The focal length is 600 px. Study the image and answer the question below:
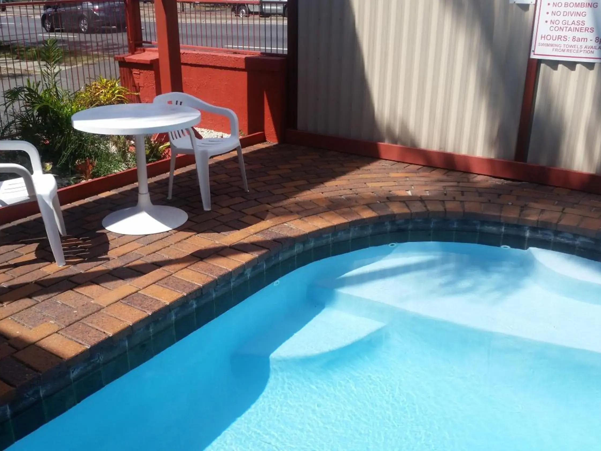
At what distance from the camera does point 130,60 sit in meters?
6.90

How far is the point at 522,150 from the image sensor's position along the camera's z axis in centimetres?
548

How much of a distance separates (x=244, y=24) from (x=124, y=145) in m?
2.24

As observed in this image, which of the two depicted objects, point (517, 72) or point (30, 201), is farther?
point (517, 72)

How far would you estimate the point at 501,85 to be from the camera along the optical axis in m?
5.41

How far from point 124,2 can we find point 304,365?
490cm

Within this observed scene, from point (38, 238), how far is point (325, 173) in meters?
2.67

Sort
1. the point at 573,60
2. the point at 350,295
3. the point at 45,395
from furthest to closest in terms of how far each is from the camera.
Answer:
the point at 573,60
the point at 350,295
the point at 45,395

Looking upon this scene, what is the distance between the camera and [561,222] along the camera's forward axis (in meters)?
4.56

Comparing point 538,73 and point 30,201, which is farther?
point 538,73

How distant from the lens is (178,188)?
17.2 feet

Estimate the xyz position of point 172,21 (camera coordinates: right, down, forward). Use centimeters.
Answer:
(-126, -200, 583)

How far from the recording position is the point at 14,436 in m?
2.64

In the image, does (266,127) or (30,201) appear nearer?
(30,201)

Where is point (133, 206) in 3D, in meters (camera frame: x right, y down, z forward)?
(-1.33, -0.15, 4.71)

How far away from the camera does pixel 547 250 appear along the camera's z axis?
15.2ft

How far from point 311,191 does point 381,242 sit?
0.84 m

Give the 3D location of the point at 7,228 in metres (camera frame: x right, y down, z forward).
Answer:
(-2.14, 0.02, 4.30)

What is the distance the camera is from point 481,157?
5.70 metres

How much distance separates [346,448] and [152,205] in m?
2.52

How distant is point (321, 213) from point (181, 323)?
5.37 feet

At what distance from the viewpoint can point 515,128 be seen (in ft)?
17.9

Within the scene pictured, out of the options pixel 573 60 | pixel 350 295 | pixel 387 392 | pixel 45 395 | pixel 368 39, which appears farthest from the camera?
pixel 368 39
